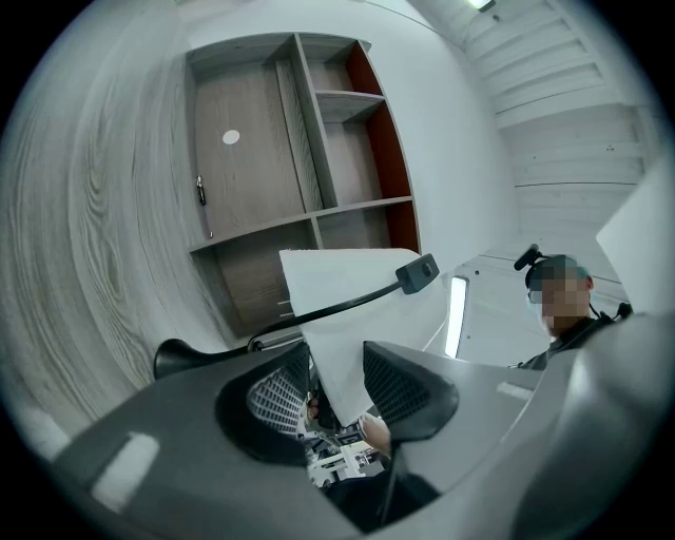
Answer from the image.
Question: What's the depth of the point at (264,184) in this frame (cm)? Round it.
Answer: 39

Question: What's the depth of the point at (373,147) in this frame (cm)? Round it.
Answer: 46

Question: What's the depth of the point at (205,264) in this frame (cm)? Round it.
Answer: 32

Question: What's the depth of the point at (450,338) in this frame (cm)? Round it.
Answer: 173

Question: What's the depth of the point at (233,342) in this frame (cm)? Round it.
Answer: 34

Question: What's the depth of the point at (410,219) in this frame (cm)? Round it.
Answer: 43

